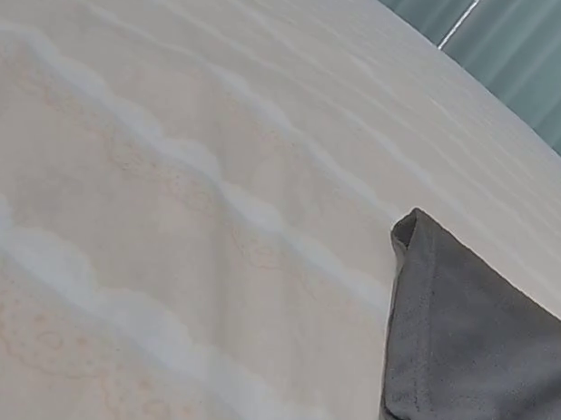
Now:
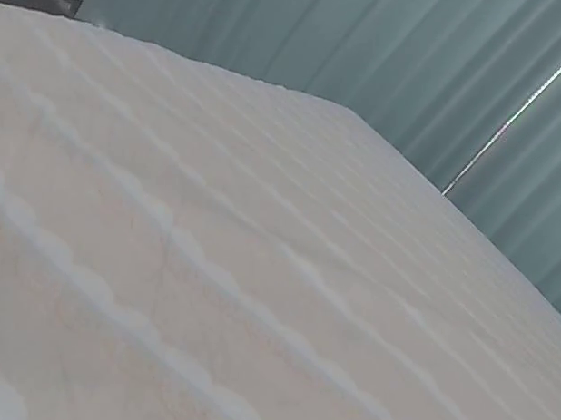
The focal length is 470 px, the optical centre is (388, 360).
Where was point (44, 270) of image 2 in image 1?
[218, 31]
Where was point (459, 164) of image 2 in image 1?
[452, 19]
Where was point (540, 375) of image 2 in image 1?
[544, 175]
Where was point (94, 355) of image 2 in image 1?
[268, 73]
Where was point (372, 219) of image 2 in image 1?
[392, 48]
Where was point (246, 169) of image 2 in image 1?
[296, 2]
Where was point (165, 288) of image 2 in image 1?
[288, 54]
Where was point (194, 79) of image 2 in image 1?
out of view
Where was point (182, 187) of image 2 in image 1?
[265, 6]
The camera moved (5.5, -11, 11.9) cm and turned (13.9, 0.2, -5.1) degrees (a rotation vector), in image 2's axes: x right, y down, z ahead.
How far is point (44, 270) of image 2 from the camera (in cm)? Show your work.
Match in image 1: (218, 31)
Lens distortion: too large to triangulate
Depth ≈ 17.0 cm
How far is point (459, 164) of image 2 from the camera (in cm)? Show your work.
Match in image 1: (452, 19)
Lens distortion: too large to triangulate
Depth ≈ 142.4 cm
